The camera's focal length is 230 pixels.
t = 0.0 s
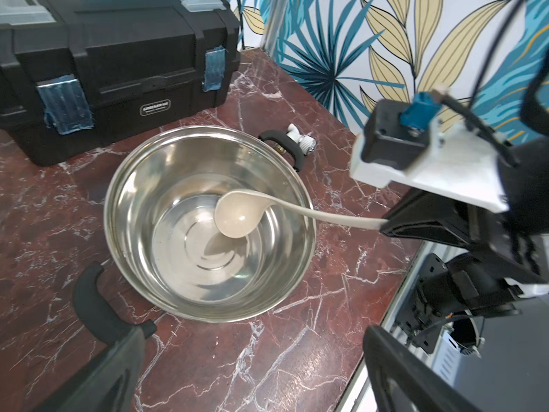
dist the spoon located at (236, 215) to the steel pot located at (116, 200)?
0.166 meters.
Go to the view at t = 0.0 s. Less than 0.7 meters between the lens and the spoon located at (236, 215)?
Yes.
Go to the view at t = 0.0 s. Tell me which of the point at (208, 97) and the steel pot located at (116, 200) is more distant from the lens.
The point at (208, 97).
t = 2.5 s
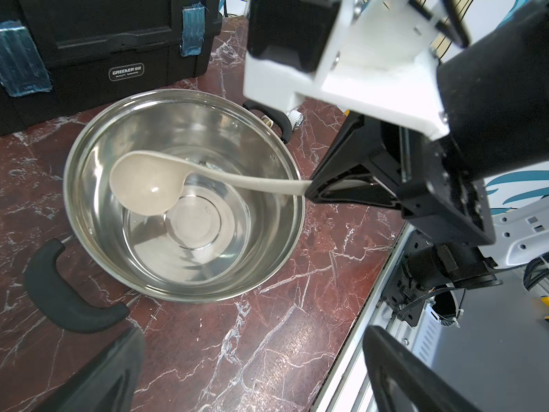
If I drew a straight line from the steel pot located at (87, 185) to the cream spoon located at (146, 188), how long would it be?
0.063 meters.
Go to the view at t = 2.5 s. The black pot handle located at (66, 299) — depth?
0.155 meters.
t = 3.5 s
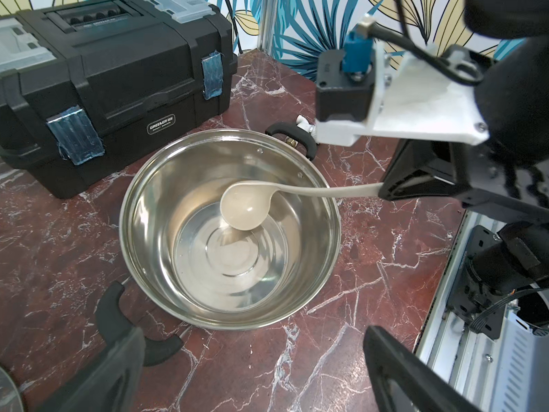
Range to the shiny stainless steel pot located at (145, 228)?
0.278 meters.
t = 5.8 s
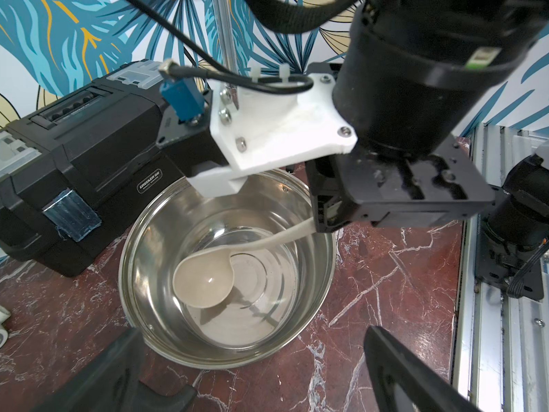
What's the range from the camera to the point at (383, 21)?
0.084 meters.
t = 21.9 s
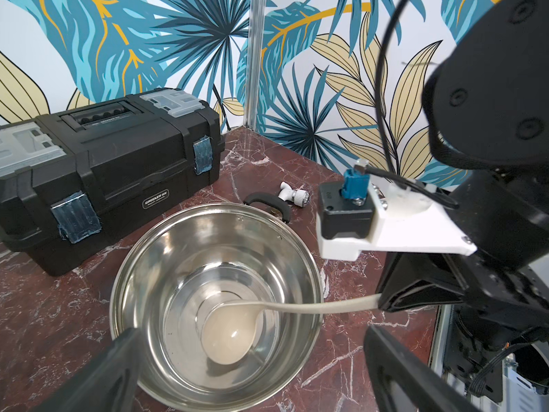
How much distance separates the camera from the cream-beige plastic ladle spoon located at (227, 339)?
0.319 meters.
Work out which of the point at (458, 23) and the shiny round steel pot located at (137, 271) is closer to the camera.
The shiny round steel pot located at (137, 271).
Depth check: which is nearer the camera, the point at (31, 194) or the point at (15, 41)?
The point at (31, 194).
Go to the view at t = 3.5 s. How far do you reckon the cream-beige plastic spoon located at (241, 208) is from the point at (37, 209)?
0.333 meters.
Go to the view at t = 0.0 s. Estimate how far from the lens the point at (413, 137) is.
0.141 meters.
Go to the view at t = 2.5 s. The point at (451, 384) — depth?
0.405 meters.
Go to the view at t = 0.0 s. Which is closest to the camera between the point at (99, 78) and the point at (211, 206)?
The point at (99, 78).
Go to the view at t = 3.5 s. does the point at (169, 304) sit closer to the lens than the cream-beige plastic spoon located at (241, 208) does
Yes.
